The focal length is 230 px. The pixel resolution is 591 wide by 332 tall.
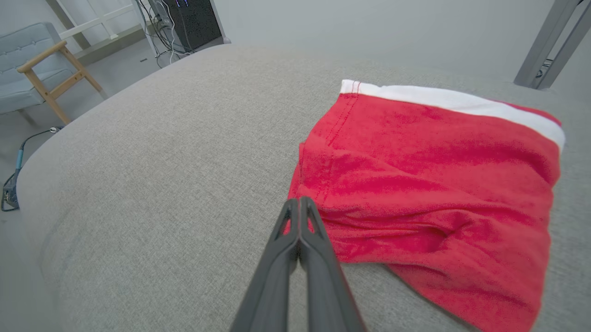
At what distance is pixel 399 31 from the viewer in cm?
52.1

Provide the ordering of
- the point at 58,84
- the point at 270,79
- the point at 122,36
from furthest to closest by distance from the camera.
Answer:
the point at 122,36 > the point at 58,84 > the point at 270,79

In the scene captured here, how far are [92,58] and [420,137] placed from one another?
2.14 meters

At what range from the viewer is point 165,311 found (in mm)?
151

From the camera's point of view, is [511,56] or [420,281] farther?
[511,56]

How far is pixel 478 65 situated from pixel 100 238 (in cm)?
68.7

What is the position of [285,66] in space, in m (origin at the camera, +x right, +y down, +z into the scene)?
(-0.014, -0.160, 0.366)

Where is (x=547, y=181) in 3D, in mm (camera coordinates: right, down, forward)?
(150, 9, 127)

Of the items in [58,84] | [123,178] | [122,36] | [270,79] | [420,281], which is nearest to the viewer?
[420,281]

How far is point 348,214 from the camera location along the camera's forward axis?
129 mm

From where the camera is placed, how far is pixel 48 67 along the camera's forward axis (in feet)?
3.25

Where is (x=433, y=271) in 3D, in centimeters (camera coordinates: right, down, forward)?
(7.2, 5.4, 11.6)

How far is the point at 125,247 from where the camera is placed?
188mm

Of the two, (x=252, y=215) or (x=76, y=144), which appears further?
(x=76, y=144)

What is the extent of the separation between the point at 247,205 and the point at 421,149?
5.40 inches

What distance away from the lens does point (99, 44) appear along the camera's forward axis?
1.54 m

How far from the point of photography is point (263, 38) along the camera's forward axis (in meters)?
0.81

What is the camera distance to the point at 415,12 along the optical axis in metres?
0.48

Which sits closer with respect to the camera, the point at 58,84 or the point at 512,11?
the point at 512,11

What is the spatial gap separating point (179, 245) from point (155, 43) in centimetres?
168.2

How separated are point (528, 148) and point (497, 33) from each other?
45.3 cm

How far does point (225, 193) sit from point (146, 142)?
0.15m

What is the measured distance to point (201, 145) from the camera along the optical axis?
0.820 ft
